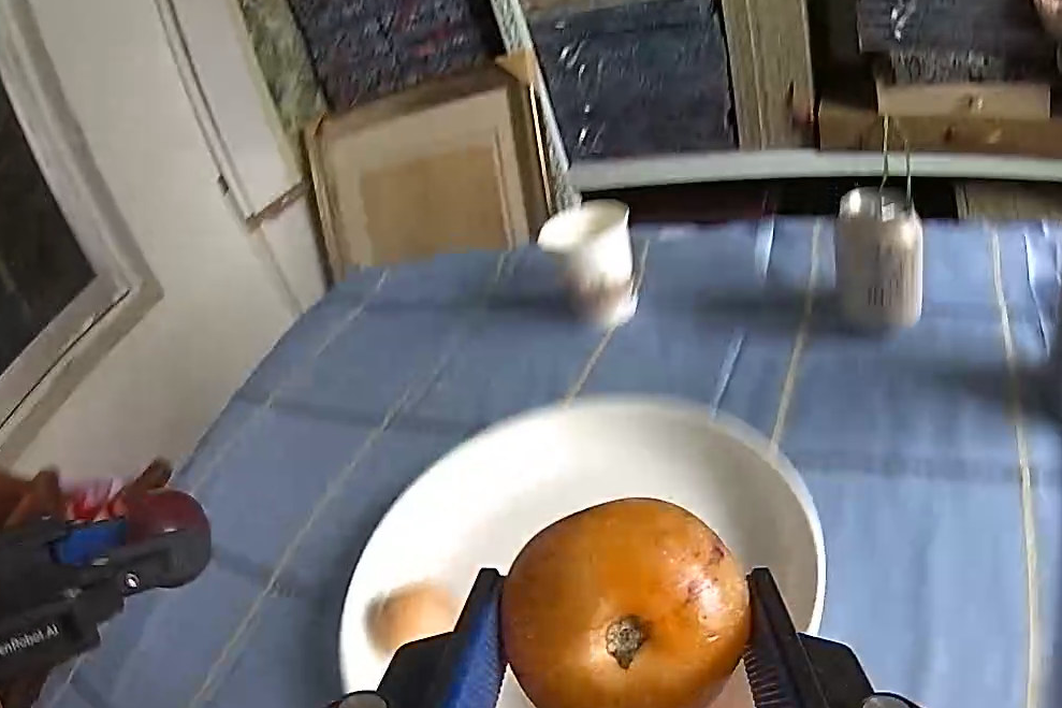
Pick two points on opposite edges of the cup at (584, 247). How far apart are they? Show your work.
Real span ≈ 10.0 cm
Edges: (580, 206), (593, 323)
Span in pixels = √((593 − 580)² + (323 − 206)²) = 118 px
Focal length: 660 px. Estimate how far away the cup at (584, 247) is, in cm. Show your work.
Distance = focal length × real span / span in pixels = 660 × 10.0 / 118 = 55.9 cm
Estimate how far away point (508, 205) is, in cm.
134.2
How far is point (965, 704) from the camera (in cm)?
25.5
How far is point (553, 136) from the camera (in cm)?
133.2
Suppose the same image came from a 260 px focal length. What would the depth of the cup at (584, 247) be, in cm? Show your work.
Distance = focal length × real span / span in pixels = 260 × 10.0 / 118 = 22.0 cm
